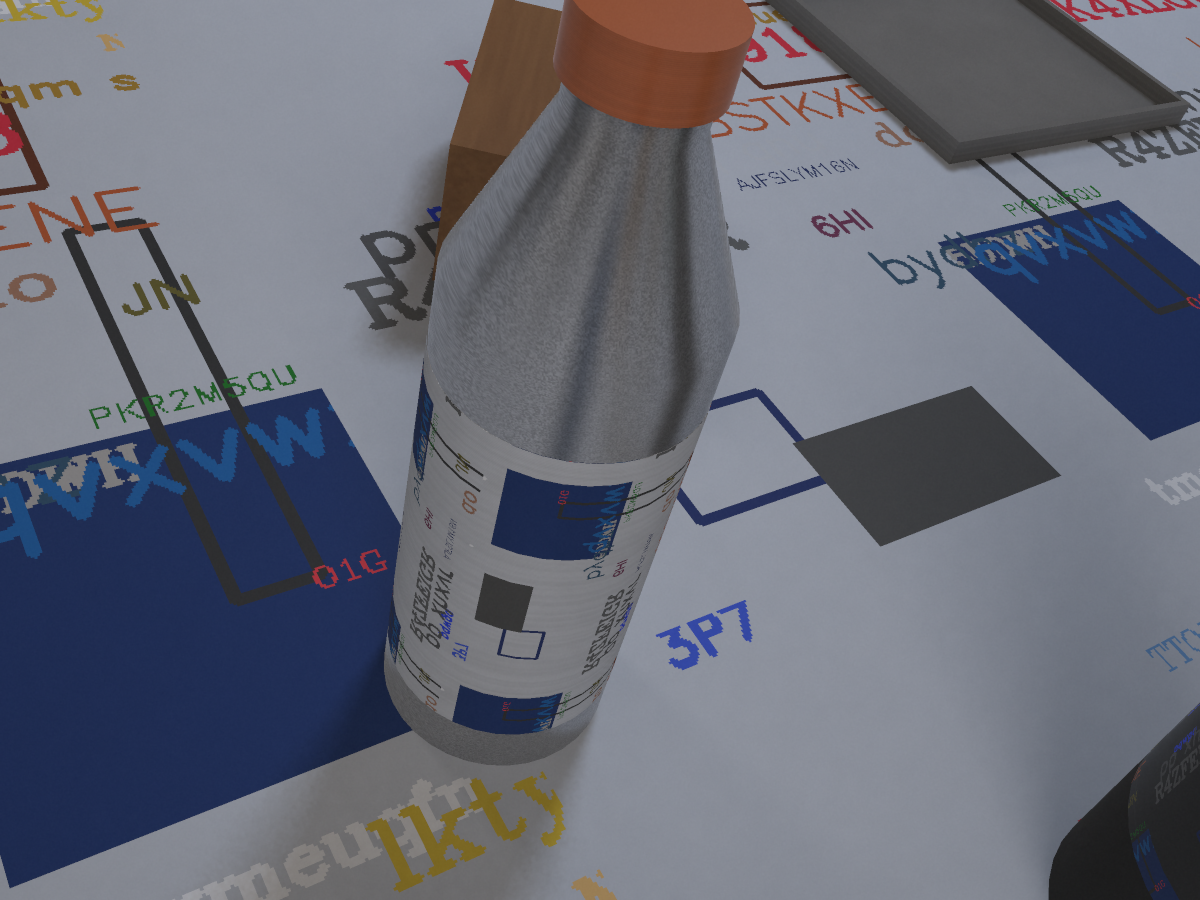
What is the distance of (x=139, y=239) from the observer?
0.408 metres

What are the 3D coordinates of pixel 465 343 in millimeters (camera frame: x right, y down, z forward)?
(-24, -19, 216)

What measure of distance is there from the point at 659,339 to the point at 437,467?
2.26 inches

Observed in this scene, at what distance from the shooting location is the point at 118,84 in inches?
18.38

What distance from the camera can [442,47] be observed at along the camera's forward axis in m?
0.535

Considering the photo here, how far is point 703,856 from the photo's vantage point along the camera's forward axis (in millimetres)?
296

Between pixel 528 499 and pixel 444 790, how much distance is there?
99mm

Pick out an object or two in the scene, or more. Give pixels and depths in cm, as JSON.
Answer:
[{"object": "bottle", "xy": [566, 383], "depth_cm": 20.9}]

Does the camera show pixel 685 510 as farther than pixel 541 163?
Yes

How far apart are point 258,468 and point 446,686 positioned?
105 mm

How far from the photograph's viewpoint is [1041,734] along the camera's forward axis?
0.342 m

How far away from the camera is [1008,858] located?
313 millimetres

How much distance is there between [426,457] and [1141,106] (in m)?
0.529

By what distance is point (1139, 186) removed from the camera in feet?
1.892

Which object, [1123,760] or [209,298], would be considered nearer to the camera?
[1123,760]

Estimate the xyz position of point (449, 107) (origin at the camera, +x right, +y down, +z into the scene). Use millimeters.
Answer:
(-62, -141, 503)

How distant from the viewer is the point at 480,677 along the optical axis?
275 mm
